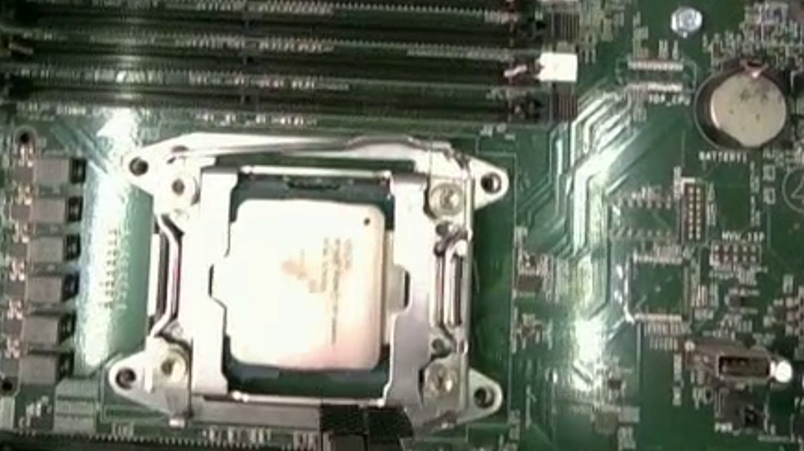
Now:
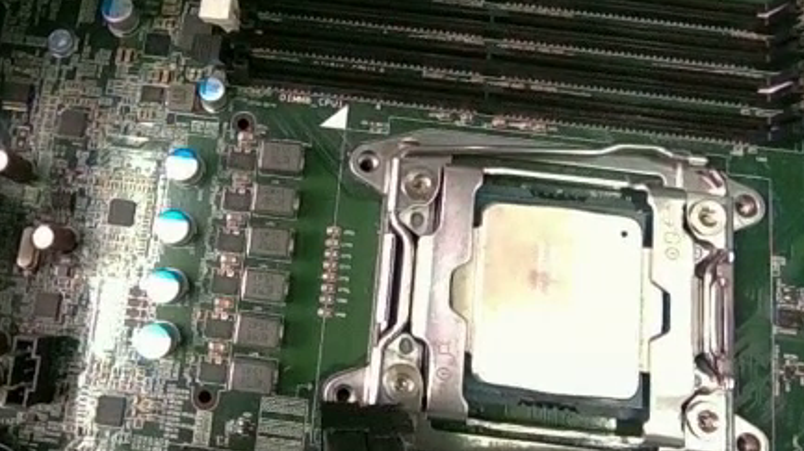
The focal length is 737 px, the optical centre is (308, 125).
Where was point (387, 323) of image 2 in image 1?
[158, 313]
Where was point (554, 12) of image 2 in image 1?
[311, 8]
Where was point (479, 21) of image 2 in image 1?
[238, 25]
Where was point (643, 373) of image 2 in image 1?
[384, 345]
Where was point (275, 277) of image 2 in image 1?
[52, 281]
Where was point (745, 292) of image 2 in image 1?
[490, 262]
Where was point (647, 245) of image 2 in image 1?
[389, 230]
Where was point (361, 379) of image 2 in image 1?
[138, 363]
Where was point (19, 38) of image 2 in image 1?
out of view
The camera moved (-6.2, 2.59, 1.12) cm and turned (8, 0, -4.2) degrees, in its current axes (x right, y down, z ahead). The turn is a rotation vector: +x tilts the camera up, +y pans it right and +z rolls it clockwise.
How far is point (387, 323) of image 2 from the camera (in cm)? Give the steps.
Match in image 1: (158, 313)
Lens distortion: small
With the camera's turn undone = (158, 313) rotated by (-8, 0, 4.2) degrees = (133, 415)
Parallax in x = 133 - 387 = -254 px
Pixels from centre = 133 - 308 = -175 px
Depth = (focal length · move right - pixels from centre · move ahead) / parallax = (737 · (-6.2) - (-175) · 1.12) / (-254) = (-4569.4 - (-196)) / (-254) = -4373.4 / (-254) = 17.2 cm
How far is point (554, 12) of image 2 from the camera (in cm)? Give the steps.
Match in image 1: (311, 8)
Lens distortion: small
With the camera's turn undone = (311, 8) rotated by (-8, 0, 4.2) degrees = (316, 112)
Parallax in x = 316 - 554 = -238 px
Pixels from centre = 316 - 308 = 8 px
Depth = (focal length · move right - pixels from centre · move ahead) / parallax = (737 · (-6.2) - 8 · 1.12) / (-238) = (-4569.4 - 8.96) / (-238) = -4578.36 / (-238) = 19.2 cm
